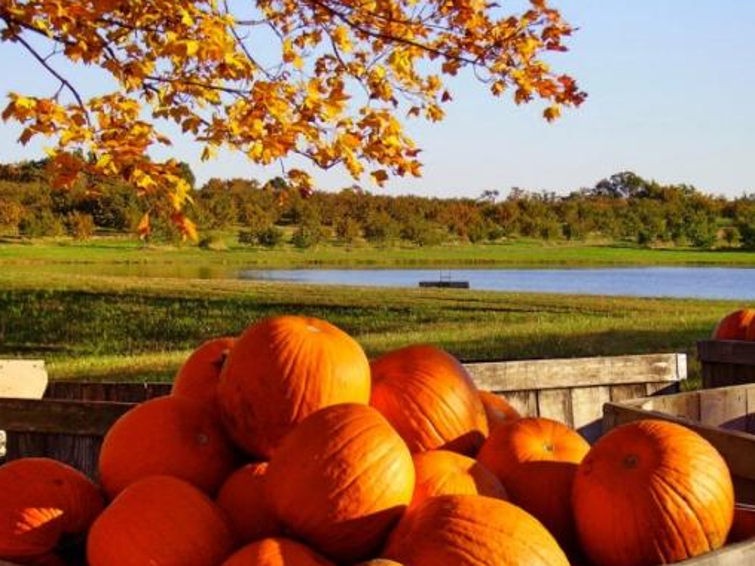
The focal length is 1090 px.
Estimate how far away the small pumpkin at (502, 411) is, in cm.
357.1
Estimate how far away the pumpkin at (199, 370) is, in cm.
349.7
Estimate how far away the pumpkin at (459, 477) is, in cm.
268.1
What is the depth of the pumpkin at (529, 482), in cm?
287.5
